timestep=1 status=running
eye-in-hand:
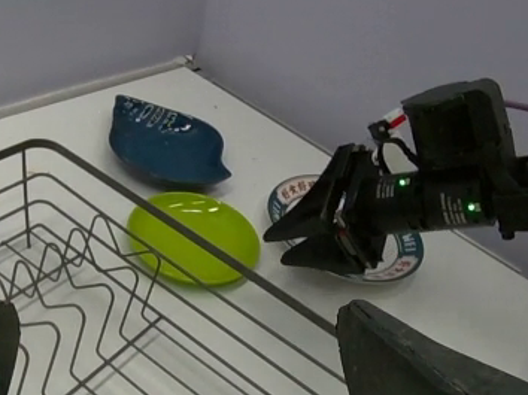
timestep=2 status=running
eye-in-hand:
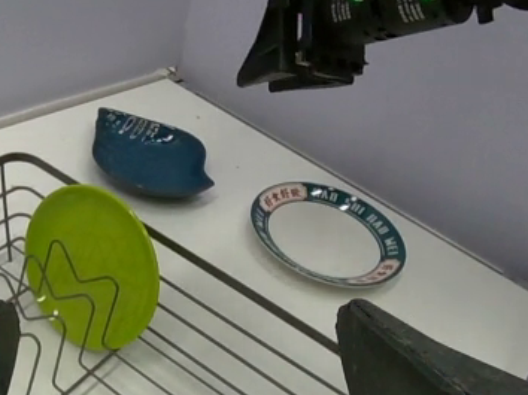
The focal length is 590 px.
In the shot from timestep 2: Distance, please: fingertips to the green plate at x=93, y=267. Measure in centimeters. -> Approx. 37.2 centimetres
